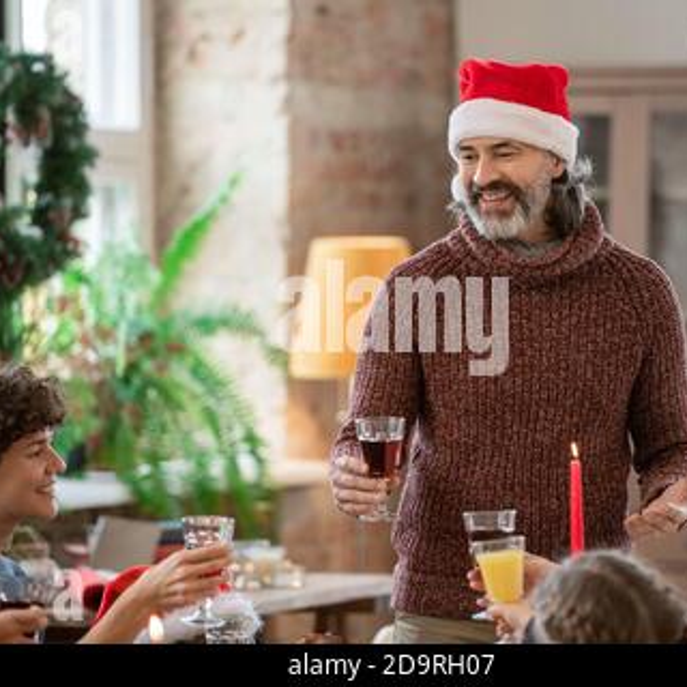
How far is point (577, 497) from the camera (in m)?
3.557
